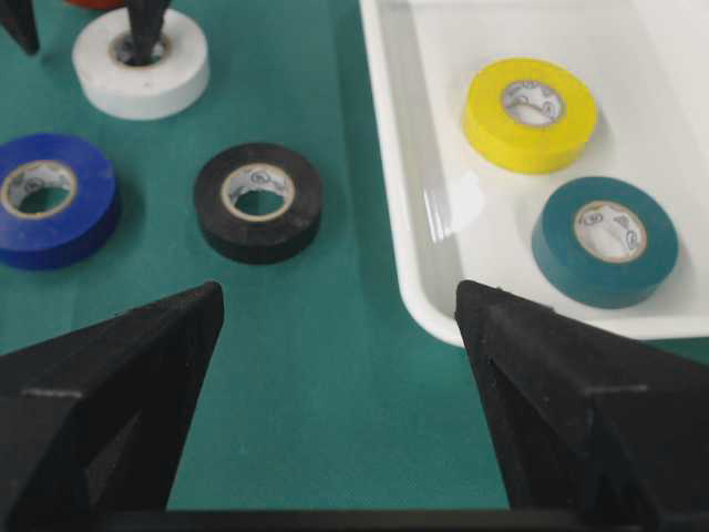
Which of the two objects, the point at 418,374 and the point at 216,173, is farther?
the point at 216,173

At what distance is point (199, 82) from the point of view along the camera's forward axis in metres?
0.415

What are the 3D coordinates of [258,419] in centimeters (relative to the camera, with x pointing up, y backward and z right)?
(-6.5, -32.3, -4.1)

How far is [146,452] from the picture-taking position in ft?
0.399

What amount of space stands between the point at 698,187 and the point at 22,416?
1.334 feet

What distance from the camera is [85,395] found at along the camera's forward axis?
91 millimetres

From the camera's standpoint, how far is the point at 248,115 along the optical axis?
41.5 cm

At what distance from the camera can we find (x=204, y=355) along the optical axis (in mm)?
144

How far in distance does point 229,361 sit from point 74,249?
95 mm

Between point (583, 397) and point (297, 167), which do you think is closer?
point (583, 397)

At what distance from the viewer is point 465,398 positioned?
0.334 meters

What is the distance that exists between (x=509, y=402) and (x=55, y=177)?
31.1 centimetres

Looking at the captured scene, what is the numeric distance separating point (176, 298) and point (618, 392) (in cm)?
8.2

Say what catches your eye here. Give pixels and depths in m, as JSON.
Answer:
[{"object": "black roll", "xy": [257, 201], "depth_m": 0.384}, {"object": "white roll", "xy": [142, 55], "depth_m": 0.409}]

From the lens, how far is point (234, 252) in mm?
357

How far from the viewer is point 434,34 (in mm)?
457

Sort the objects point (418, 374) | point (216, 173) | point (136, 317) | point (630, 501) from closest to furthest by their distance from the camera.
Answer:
point (630, 501), point (136, 317), point (418, 374), point (216, 173)

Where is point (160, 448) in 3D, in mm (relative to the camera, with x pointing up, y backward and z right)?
(-30, -123, -32)
